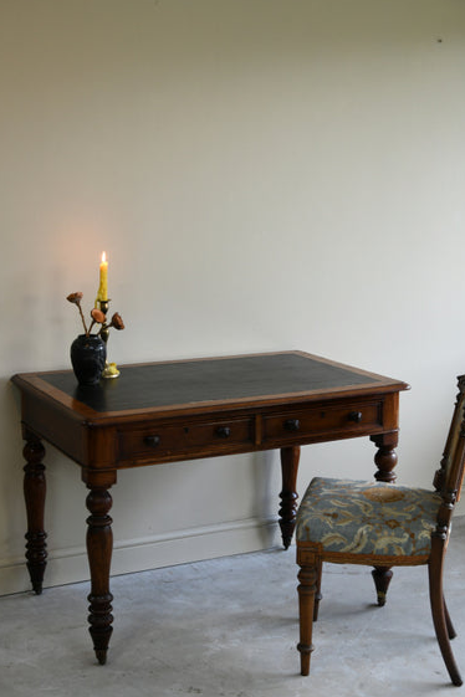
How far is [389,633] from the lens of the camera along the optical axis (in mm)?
2928

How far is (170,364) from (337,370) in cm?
59

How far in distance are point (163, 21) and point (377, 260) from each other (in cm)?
125

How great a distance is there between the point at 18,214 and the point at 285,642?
1631 mm

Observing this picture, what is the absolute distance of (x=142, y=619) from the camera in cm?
301

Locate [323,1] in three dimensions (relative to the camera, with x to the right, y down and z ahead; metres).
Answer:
(0.34, -1.30, 3.51)

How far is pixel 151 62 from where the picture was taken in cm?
322

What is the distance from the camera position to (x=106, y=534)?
2661mm

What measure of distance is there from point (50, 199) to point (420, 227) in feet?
5.13

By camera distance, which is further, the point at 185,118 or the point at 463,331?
the point at 463,331

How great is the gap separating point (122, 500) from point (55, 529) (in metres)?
0.26

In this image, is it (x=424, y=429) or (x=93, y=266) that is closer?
(x=93, y=266)

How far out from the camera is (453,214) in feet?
12.8

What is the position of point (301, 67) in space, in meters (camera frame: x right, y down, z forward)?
(0.26, -1.05, 3.49)

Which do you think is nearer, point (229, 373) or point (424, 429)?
point (229, 373)

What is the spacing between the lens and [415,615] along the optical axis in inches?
120

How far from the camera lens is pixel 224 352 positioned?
3.49 meters

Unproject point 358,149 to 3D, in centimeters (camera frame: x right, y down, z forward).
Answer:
(50, -78, 366)

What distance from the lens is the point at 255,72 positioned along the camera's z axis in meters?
3.41

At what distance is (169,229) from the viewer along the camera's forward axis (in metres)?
3.33

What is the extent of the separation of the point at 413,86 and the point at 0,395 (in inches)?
79.8
